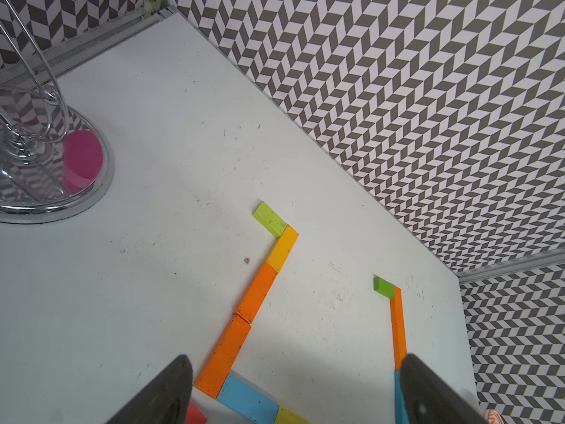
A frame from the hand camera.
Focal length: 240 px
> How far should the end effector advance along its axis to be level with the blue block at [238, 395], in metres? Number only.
0.116
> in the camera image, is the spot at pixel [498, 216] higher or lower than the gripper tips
higher
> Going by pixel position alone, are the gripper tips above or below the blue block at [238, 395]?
above
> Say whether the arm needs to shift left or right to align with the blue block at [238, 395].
left
